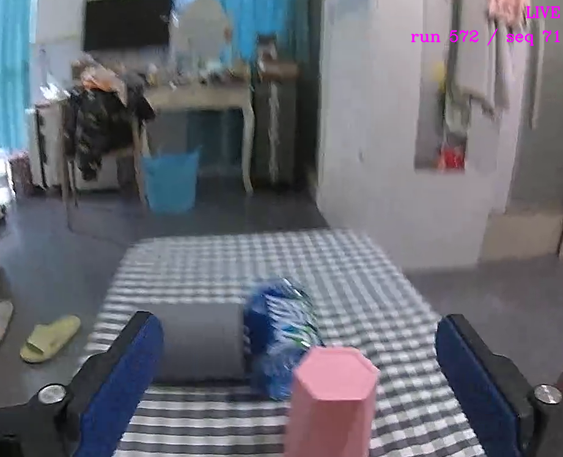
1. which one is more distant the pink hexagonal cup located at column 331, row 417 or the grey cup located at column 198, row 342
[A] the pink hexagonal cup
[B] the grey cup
B
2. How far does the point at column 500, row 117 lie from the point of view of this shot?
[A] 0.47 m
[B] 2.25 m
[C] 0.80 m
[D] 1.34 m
D
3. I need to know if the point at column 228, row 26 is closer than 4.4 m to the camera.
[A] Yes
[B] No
A
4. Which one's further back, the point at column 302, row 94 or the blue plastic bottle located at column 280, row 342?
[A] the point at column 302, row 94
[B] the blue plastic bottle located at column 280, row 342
A
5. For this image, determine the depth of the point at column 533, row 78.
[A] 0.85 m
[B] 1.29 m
B
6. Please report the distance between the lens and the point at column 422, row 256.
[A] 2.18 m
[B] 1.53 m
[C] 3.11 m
B
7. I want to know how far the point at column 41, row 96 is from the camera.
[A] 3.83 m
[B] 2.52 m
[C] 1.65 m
B
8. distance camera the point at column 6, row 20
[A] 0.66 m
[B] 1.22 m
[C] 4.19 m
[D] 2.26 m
D
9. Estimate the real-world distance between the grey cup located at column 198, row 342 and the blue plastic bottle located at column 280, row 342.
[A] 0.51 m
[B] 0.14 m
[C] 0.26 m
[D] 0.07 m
D
